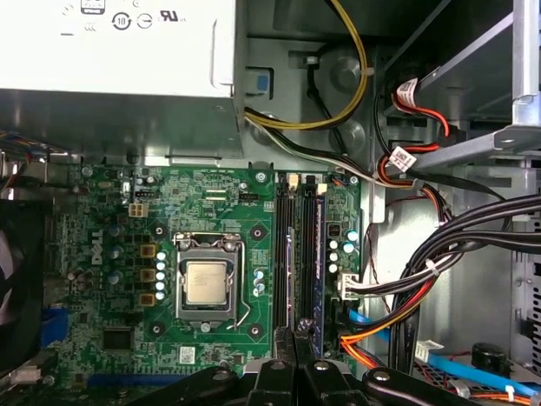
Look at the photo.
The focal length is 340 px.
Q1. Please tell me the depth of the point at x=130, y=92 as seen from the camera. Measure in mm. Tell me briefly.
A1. Approximately 124 millimetres.

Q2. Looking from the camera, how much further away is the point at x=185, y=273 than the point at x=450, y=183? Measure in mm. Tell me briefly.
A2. The point at x=185, y=273 is farther by 50 millimetres.

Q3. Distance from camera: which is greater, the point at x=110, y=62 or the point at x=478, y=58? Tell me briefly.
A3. The point at x=478, y=58 is further.

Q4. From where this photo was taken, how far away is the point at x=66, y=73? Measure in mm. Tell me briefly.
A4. Roughly 123 millimetres from the viewpoint.

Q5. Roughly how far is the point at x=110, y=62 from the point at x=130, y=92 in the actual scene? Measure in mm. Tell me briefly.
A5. My estimate is 13 millimetres.

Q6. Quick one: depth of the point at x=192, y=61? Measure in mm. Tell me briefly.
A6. 125 millimetres or so.

